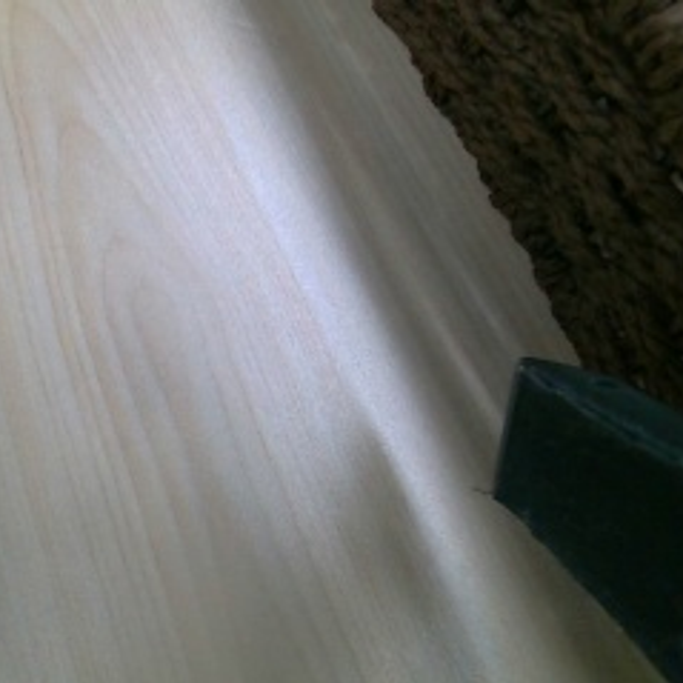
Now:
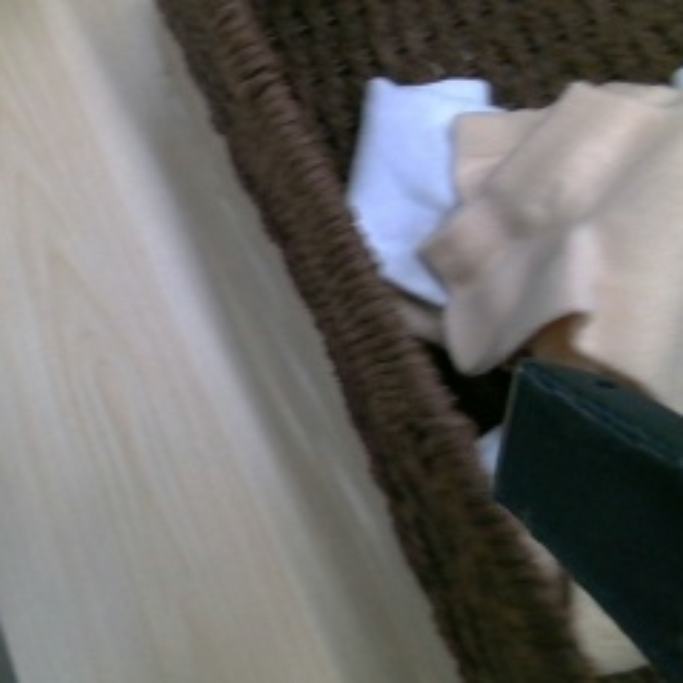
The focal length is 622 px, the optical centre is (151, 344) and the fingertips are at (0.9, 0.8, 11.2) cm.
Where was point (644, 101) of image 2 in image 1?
out of view
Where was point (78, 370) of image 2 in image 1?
[99, 294]
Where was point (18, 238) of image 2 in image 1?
[9, 93]
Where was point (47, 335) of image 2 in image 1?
[48, 239]
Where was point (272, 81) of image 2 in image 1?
out of view
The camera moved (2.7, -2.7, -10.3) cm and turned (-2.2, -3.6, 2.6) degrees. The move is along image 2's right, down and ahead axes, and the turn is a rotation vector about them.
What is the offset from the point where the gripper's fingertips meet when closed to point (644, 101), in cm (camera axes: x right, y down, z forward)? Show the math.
In image 1: out of view, so can't triangulate
Depth by eye ≈ 19.1 cm
Right of the camera ≈ 15.3 cm
Down from the camera ≈ -7.5 cm
From the fingertips = (right, down, depth) − fingertips = (15.3, -7.5, 19.1) − (0.9, 0.8, 11.2) = (14.4, -8.3, 7.9) cm
Between the fingers? no
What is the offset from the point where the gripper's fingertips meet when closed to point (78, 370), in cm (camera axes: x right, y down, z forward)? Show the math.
In image 1: (99, 294)
Lens distortion: small
Without the rotation = (99, 294) rotated by (2.2, 3.6, -2.6) degrees = (135, 272)
Parallax in y = 272 − 370 = -98 px
Pixels from centre = 272 − 344 = -72 px
Depth = (focal length × move down − pixels from centre × move ahead) ÷ parallax = (622 × (-2.7) − (-72) × (-10.3)) ÷ (-98) = (-1679.4 − 741.6) ÷ (-98) = -2421 ÷ (-98) = 24.7 cm
Right of the camera = (x − centre x) × depth ÷ focal length = (78 − 151) × 24.7 ÷ 622 = -2.9 cm
Down from the camera = (y − centre y) × depth ÷ focal length = (370 − 344) × 24.7 ÷ 622 = 1.0 cm
From the fingertips = (right, down, depth) − fingertips = (-2.9, 1.0, 24.7) − (0.9, 0.8, 11.2) = (-3.8, 0.2, 13.5) cm
Between the fingers? no
